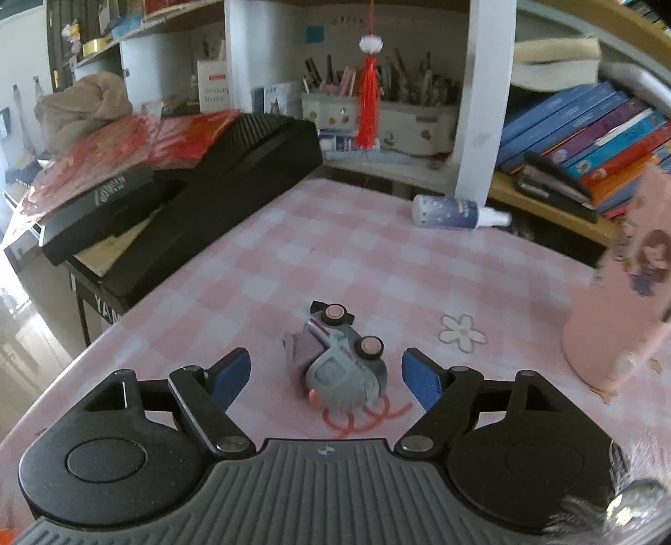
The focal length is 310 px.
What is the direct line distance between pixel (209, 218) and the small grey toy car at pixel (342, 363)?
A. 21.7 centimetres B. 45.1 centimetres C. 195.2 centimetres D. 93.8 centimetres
A. 21.7 centimetres
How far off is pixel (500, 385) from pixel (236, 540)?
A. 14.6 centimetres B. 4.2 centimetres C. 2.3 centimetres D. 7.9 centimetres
D. 7.9 centimetres
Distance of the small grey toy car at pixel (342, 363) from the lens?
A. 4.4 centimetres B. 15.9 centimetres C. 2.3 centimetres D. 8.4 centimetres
B. 15.9 centimetres
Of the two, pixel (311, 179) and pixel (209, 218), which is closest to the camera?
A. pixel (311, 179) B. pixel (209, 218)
B. pixel (209, 218)
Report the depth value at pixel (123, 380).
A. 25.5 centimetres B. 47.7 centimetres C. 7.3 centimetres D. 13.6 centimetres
C. 7.3 centimetres
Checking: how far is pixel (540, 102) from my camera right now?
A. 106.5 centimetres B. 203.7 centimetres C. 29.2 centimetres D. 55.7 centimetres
C. 29.2 centimetres
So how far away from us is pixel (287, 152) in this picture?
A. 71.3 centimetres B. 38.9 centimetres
B. 38.9 centimetres
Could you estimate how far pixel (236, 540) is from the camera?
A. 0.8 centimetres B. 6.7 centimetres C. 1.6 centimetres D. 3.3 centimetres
D. 3.3 centimetres
